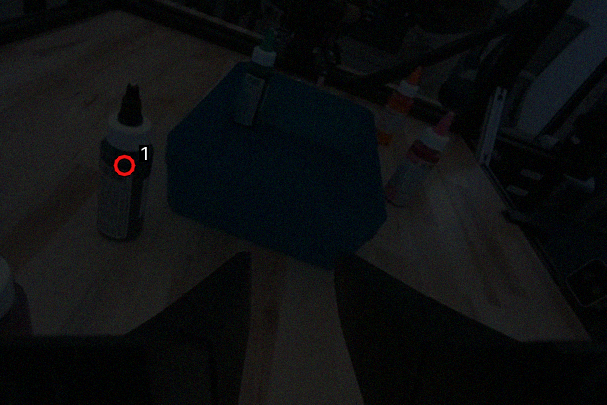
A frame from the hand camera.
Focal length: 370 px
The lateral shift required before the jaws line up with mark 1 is 102 mm left.
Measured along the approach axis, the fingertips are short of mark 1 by 136 mm.
